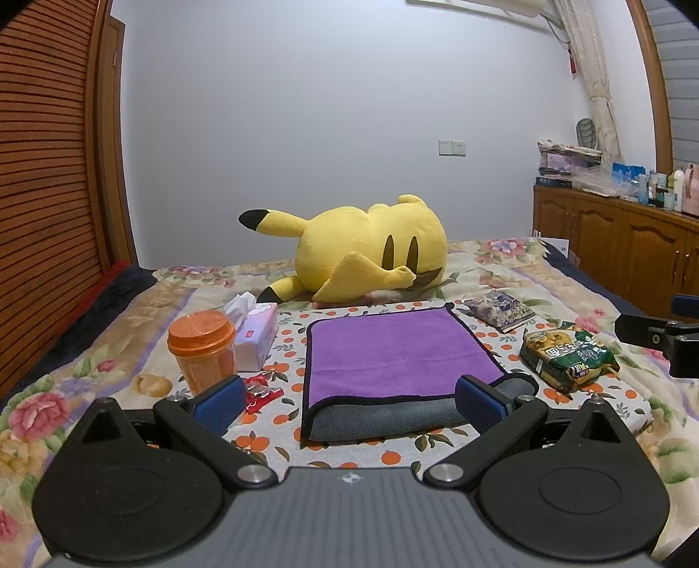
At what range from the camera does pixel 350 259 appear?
2.231ft

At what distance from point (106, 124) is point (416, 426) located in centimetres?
210.0

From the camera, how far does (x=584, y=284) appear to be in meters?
0.815

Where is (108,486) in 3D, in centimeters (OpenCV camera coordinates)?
(-4.9, 3.7, 4.3)

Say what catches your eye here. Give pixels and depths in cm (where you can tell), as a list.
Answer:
- purple towel (393,354): 51.9 cm
- orange cup (203,350): 31.5 cm
- tissue box (256,334): 48.9 cm
- orange-dotted cloth (288,350): 55.2 cm
- yellow plush toy (367,251)
- wooden cabinet (634,245)

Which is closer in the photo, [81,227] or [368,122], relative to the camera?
[81,227]

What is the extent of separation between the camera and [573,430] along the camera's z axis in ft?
0.222

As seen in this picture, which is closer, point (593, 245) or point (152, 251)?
point (593, 245)

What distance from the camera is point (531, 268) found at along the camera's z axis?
95.4 centimetres

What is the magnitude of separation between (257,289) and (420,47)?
5.574 feet

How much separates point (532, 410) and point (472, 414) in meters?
0.040

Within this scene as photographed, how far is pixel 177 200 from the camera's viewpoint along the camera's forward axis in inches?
65.69

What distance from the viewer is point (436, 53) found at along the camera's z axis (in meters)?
1.467

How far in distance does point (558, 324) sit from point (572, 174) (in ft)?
4.583

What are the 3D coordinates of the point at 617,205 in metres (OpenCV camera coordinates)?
(1.243, -0.459, 1.101)

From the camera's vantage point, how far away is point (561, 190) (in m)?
1.523

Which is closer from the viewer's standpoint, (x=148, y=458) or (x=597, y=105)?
(x=148, y=458)

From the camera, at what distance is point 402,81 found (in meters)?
1.533
